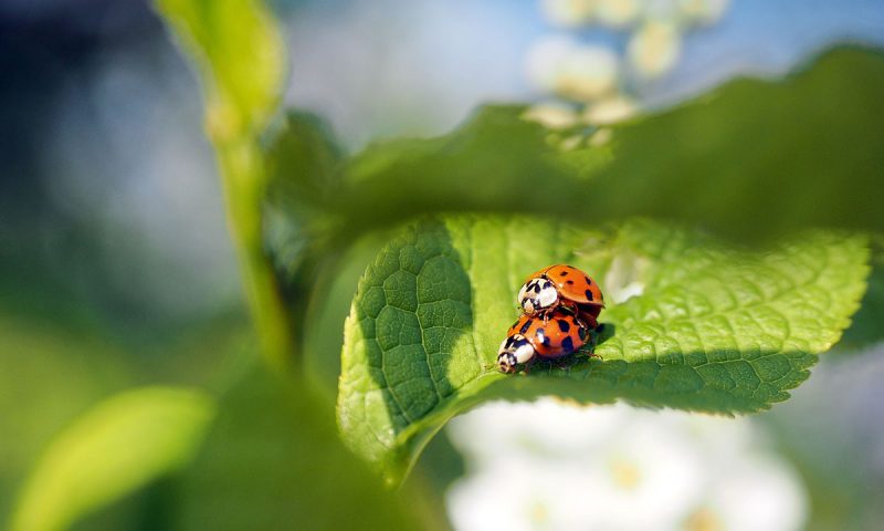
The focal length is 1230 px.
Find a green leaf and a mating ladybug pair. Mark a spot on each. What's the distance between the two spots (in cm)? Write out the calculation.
Green leaf: at (643, 340), depth ≈ 8.1 cm
Mating ladybug pair: at (551, 316), depth ≈ 9.0 cm
Offset in the image plane ≈ 0.5 cm
Depth offset = 9.0 − 8.1 = 0.9 cm
Distance = √(offset in the image plane² + depth offset²) = √(0.5² + 0.9²) = 1.0 cm
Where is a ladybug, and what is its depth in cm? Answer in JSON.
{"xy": [542, 339], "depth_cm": 8.9}
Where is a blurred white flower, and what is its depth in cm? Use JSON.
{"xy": [572, 69], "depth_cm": 12.0}
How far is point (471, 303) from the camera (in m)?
0.083
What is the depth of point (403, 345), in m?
0.076
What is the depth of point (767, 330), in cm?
8.2
